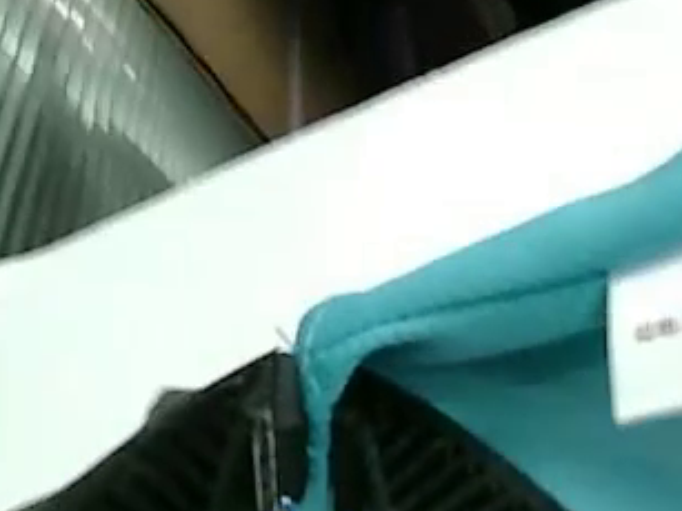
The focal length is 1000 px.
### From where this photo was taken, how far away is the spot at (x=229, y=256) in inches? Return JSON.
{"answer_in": 24}

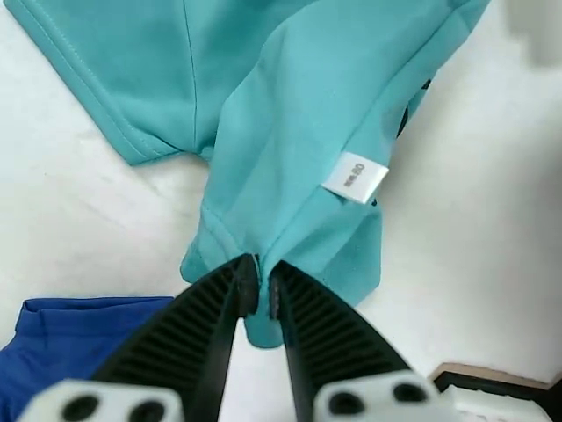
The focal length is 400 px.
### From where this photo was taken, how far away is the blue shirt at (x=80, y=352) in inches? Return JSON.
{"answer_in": 10}

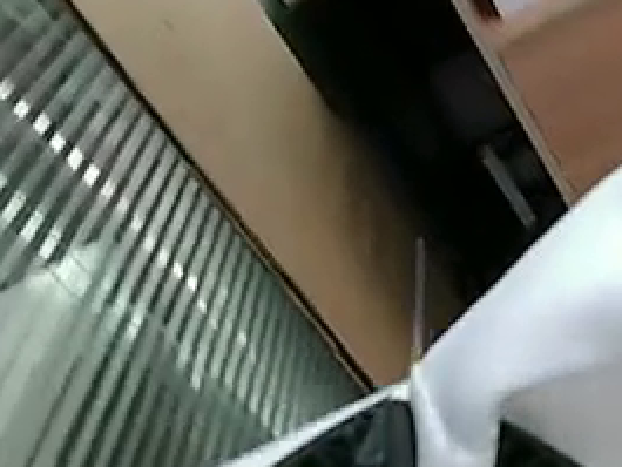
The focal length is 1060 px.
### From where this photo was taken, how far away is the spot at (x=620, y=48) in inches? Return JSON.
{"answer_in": 65}

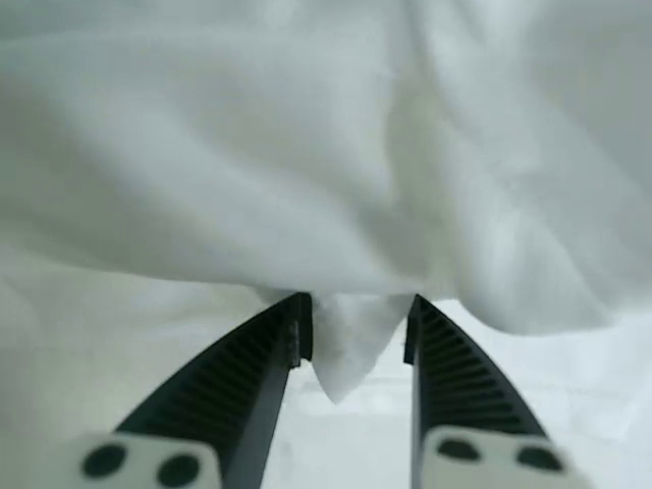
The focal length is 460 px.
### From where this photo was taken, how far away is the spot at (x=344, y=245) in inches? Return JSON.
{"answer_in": 5}

